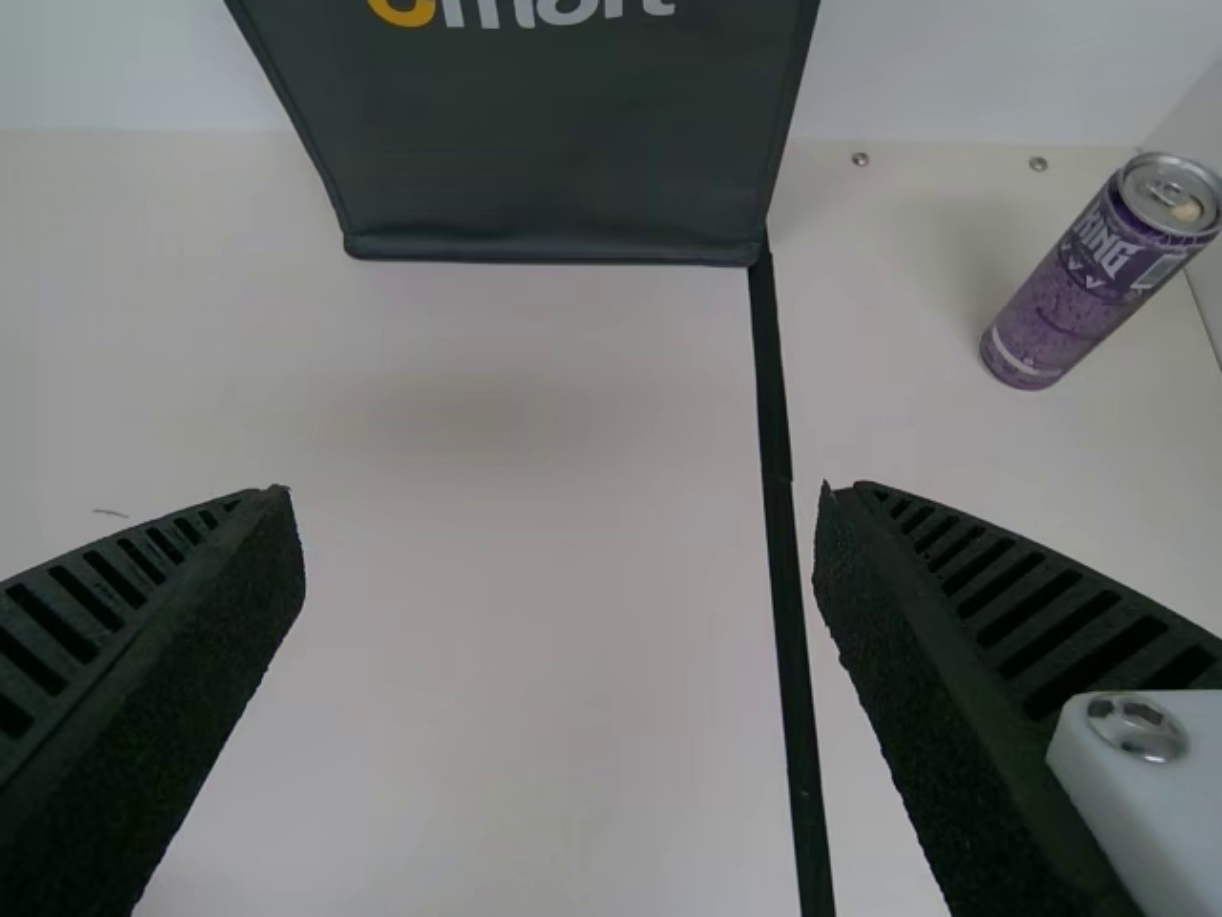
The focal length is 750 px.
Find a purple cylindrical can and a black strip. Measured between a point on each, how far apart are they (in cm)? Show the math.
Purple cylindrical can: at (1156, 211), depth: about 36.8 cm
Black strip: at (812, 851), depth: about 38.4 cm
Offset across the image: about 36.6 cm
Depth offset = 38.4 - 36.8 = 1.6 cm
Total distance = sqrt(offset across the image^2 + depth offset^2) = sqrt(36.6^2 + 1.6^2) = 36.6 cm
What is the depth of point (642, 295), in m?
0.530
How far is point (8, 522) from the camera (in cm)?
45.5
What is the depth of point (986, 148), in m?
0.595
